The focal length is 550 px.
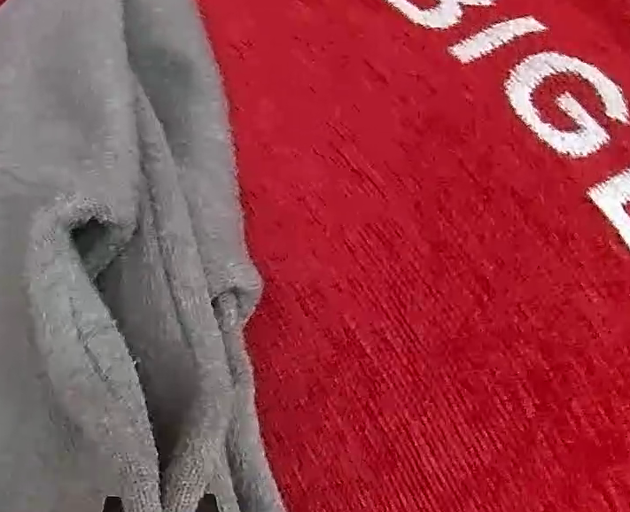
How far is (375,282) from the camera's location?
0.146 metres

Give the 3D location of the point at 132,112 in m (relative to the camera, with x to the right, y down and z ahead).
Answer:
(-0.054, -0.047, 0.161)

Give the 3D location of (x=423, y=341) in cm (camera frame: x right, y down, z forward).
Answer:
(2.8, 2.0, 13.7)

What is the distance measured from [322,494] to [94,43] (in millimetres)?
163

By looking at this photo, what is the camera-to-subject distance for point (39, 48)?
187 millimetres

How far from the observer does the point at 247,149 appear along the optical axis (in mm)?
171

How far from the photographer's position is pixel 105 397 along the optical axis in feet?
0.371

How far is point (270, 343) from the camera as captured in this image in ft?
0.499

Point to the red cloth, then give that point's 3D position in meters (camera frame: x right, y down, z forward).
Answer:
(524,305), at (0.053, 0.010, 0.131)

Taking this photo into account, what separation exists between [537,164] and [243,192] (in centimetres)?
8.8

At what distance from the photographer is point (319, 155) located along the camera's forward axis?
0.530ft

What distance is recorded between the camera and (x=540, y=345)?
12.7cm

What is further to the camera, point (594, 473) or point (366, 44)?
point (366, 44)

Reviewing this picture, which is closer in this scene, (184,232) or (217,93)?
(184,232)

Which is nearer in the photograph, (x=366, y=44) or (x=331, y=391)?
(x=331, y=391)

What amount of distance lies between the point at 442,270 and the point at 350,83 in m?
0.064

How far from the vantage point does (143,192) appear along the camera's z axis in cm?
14.7

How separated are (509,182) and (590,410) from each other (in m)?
0.060
